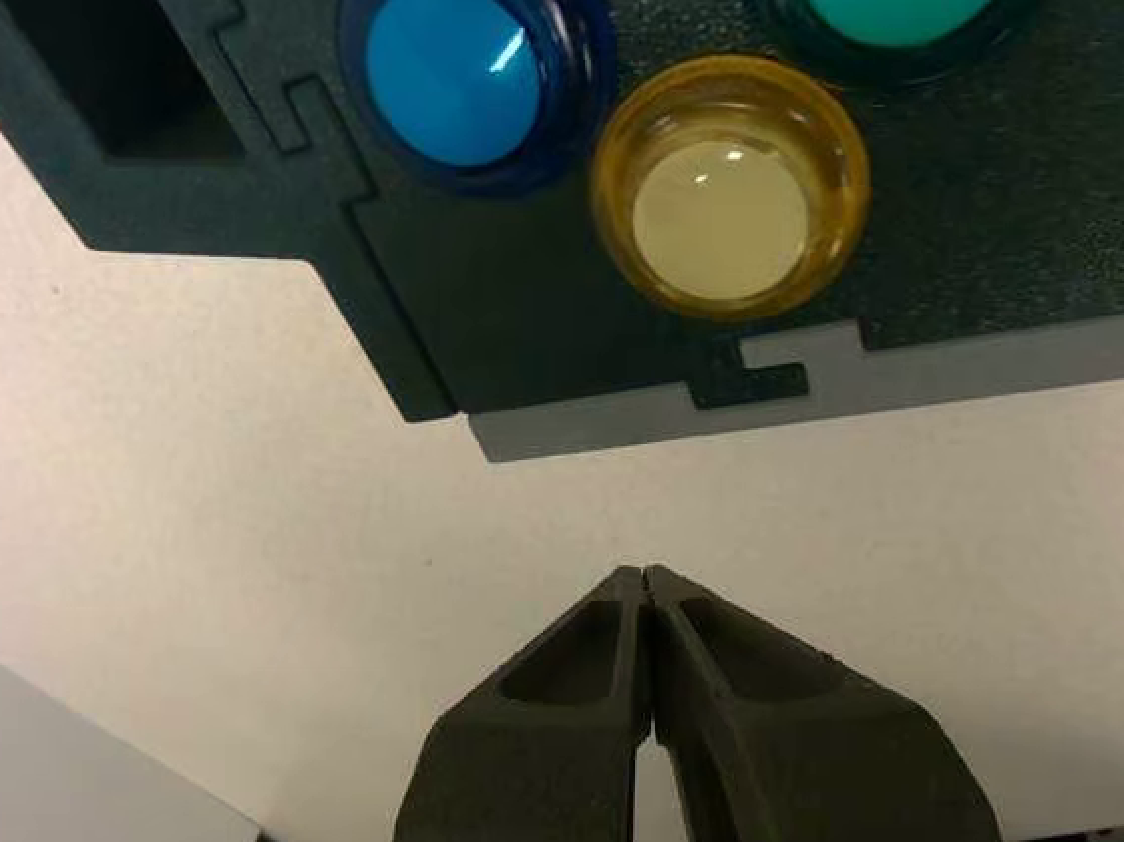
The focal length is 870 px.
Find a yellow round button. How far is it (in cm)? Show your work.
Location: (729, 168)
Edges: (593, 188), (868, 188)
Span in pixels = 868 - 593 = 275 px
Physical span ≈ 3.3 cm
Depth = focal length * physical span / span in pixels = 870 * 3.3 / 275 = 10.4 cm
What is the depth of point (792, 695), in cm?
9.0
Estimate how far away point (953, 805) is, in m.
0.070
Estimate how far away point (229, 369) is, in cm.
26.9
